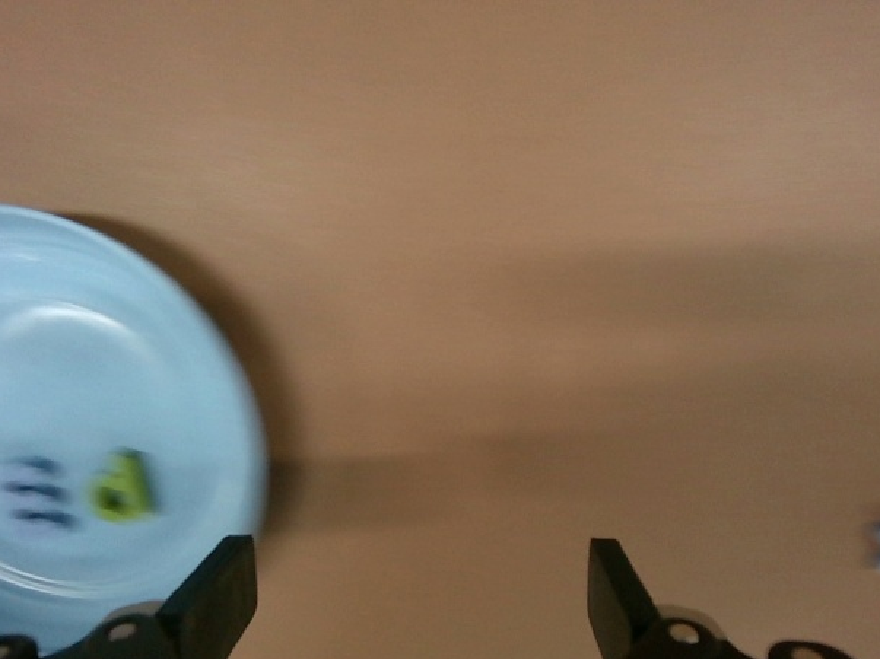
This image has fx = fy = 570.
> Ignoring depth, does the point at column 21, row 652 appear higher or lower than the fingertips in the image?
Lower.
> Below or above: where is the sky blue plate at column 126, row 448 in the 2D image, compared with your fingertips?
Above.
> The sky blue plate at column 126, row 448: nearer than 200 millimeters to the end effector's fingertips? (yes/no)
Yes.
